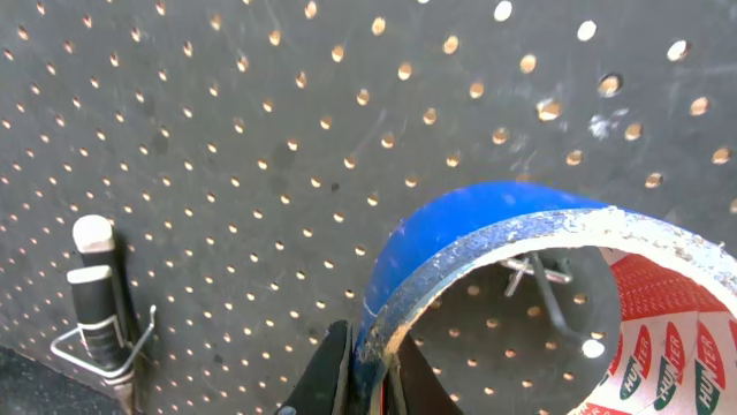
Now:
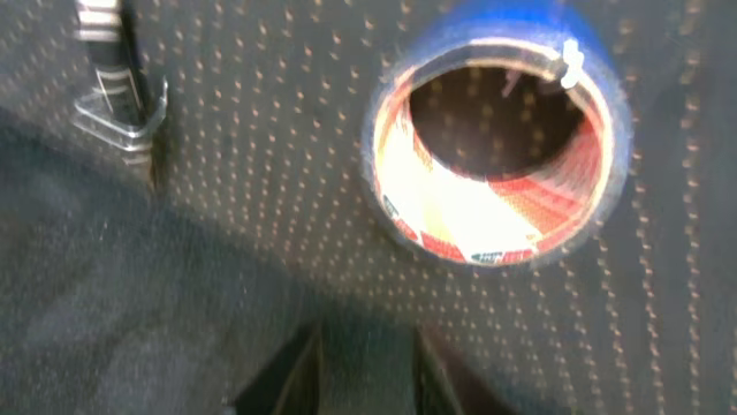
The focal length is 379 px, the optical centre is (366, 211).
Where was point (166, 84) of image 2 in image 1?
[153, 309]
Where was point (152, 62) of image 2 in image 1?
[140, 287]
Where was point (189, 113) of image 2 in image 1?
[176, 332]
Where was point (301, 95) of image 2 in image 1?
[295, 314]
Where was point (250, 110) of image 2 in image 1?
[242, 329]
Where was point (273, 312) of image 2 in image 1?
out of view
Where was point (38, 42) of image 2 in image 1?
[26, 273]
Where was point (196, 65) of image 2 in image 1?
[185, 289]
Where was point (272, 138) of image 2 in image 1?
[266, 356]
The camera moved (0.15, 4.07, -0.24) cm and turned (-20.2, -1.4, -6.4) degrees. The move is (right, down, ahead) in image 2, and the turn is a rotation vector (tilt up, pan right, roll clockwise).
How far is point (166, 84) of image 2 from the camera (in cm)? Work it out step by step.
In image 1: (153, 309)
Lens distortion: small
Without the rotation = (153, 309) rotated by (20.2, 1.4, 6.4) degrees = (167, 150)
Shift in y = 150 - 84 = 66 px
Pixels from centre = 150 - 211 = -61 px
Depth = (focal length * move down - pixels from centre * move ahead) / shift = (379 * 4.07 - (-61) * (-0.24)) / 66 = (1542.53 - 14.64) / 66 = 1527.89 / 66 = 23.1 cm
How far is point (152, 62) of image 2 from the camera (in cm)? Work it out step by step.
In image 1: (140, 287)
Lens distortion: small
Without the rotation = (140, 287) rotated by (20.2, 1.4, 6.4) degrees = (152, 127)
Shift in y = 127 - 62 = 65 px
Pixels from centre = 127 - 211 = -84 px
Depth = (focal length * move down - pixels from centre * move ahead) / shift = (379 * 4.07 - (-84) * (-0.24)) / 65 = (1542.53 - 20.16) / 65 = 1522.37 / 65 = 23.4 cm
